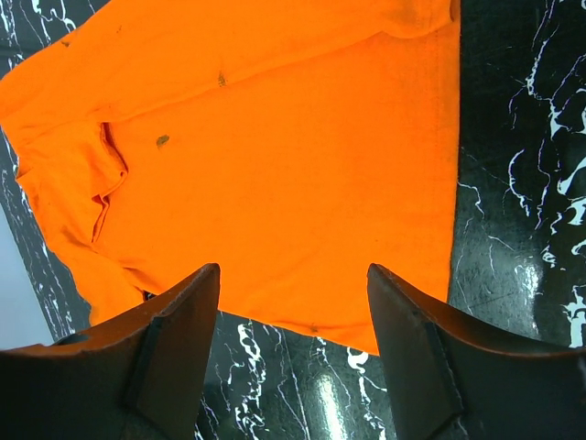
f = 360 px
depth reading for the spot at pixel (124, 283) ... 484 millimeters
depth reading for the spot at pixel (228, 360) ... 417 millimeters
depth reading for the spot at pixel (264, 396) ... 401 millimeters
depth reading for the spot at pixel (332, 146) ... 270 millimeters
depth reading for the spot at pixel (118, 87) ... 370 millimeters
depth reading for the spot at pixel (396, 176) ... 251 millimeters
the spot at pixel (510, 283) camera depth ... 233 millimeters
Euclidean the spot at pixel (332, 146)–the spot at pixel (124, 283) ... 365 millimeters
